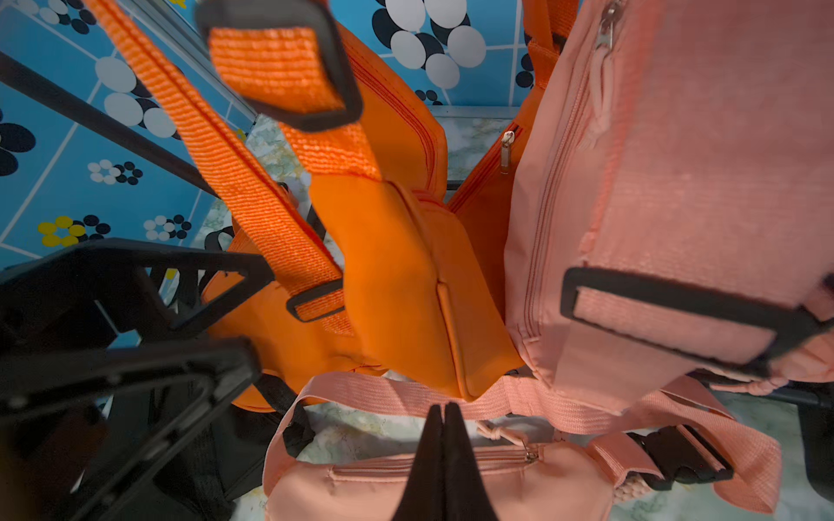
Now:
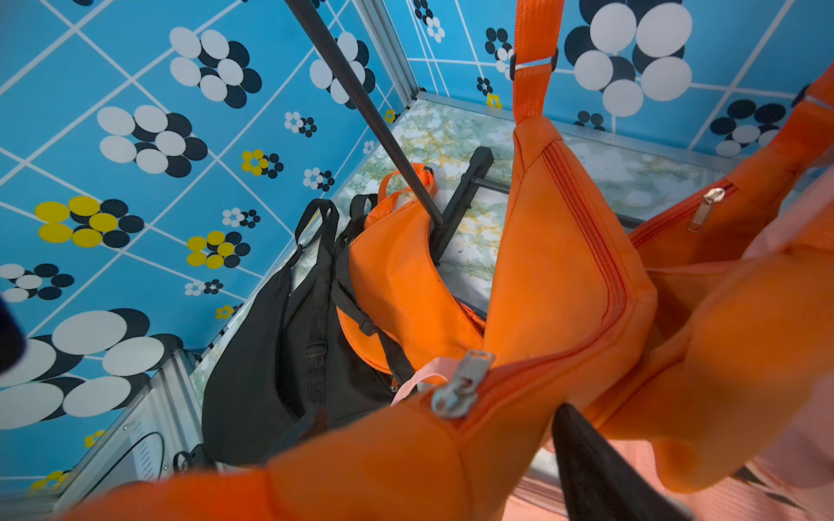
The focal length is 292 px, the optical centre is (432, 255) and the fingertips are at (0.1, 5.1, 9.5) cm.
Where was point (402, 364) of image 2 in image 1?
[284, 395]
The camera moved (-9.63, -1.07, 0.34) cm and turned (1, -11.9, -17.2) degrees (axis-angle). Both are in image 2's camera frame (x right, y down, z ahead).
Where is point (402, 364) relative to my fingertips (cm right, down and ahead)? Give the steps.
In image 1: (284, 395)
Lens distortion: small
Without the rotation = (284, 395) rotated by (-1, 11.9, 17.2) degrees = (321, 351)
Parallax in x = 321 - 402 = -81 px
Pixels from centre = 321 - 432 = -111 px
Depth = (focal length * move right - pixels from centre * move ahead) / parallax = (292 * (-9.63) - (-111) * 0.34) / (-81) = (-2811.96 - (-37.74)) / (-81) = -2774.22 / (-81) = 34.2 cm
Right of the camera ≈ -3.6 cm
Down from the camera ≈ 12.0 cm
Offset = (right, down, depth) - fingertips = (-3.6, 12.0, 34.2) - (0.1, 5.1, 9.5) = (-3.7, 6.9, 24.7) cm
If I closed now, would that point be between the fingertips? no
